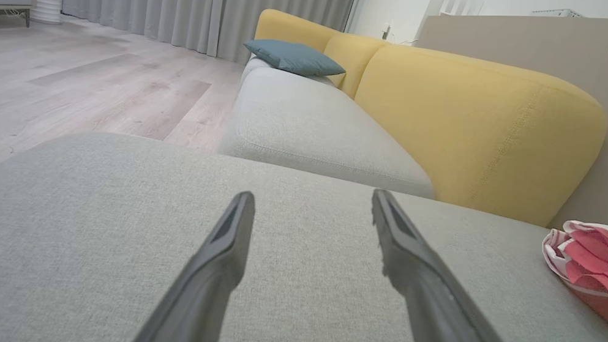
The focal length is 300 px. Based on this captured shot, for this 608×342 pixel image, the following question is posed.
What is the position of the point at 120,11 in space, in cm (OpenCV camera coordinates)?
(-203.4, -177.2, 330.3)

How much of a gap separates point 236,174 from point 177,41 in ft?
12.041

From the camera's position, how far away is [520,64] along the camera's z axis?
1.035 metres

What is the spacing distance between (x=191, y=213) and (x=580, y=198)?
0.952m

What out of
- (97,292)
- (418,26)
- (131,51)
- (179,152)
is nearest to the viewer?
(97,292)

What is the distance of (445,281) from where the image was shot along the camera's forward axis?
0.215 ft

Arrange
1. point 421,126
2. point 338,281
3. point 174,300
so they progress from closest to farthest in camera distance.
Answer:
point 174,300
point 338,281
point 421,126

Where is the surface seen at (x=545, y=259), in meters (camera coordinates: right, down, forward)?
(0.370, 0.137, 0.438)

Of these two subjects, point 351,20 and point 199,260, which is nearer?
point 199,260

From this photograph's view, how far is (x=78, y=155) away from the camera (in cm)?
37.7

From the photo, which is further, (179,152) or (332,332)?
(179,152)

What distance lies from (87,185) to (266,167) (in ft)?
0.812

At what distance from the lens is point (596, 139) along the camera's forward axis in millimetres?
683

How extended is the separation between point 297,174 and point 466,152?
0.516 m

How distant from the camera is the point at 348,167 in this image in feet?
2.332

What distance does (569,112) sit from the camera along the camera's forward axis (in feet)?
2.133

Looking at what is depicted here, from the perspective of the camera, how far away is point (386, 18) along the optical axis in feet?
7.833

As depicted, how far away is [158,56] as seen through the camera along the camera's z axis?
2.710 meters

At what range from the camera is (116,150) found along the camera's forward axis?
0.411 meters

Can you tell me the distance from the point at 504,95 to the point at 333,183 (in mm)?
527

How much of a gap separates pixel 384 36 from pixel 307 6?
1.556 m

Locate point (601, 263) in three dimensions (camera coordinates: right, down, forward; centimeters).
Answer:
(37.4, 11.7, 35.0)

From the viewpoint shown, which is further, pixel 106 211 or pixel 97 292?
pixel 106 211
